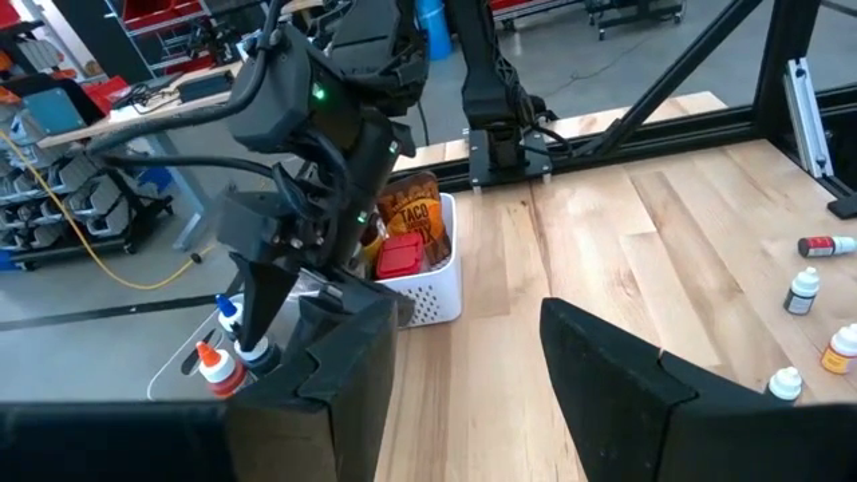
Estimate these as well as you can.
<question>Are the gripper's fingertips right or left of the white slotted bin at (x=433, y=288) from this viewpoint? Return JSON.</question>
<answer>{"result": "right"}</answer>
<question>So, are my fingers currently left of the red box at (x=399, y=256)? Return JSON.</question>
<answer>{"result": false}</answer>
